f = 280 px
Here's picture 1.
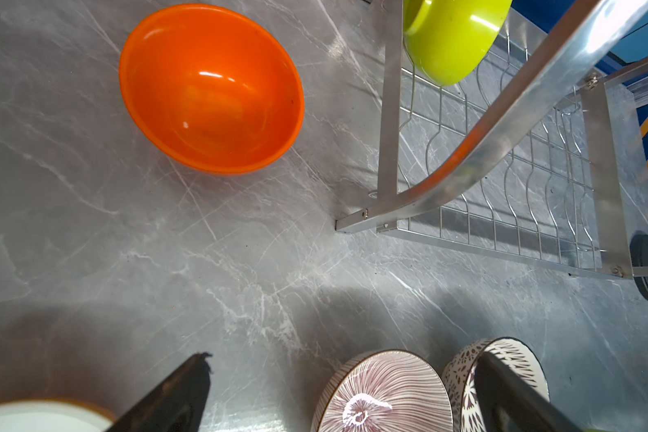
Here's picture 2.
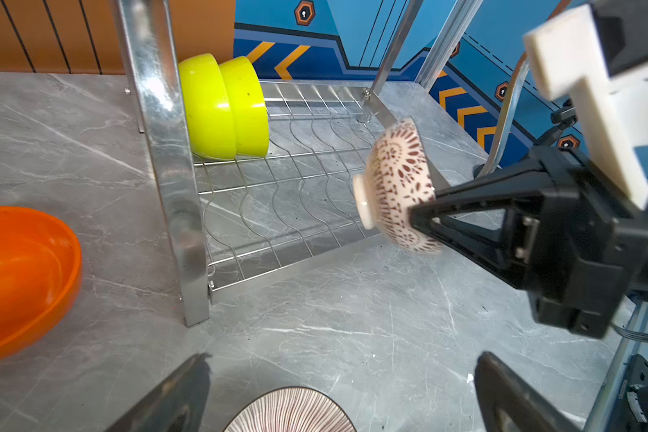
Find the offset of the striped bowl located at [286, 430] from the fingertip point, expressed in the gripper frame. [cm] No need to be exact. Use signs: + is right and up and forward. [-5, -16, 6]
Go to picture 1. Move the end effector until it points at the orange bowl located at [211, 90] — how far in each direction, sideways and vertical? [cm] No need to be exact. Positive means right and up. [-10, 7]
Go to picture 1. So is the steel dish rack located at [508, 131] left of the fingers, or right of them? right
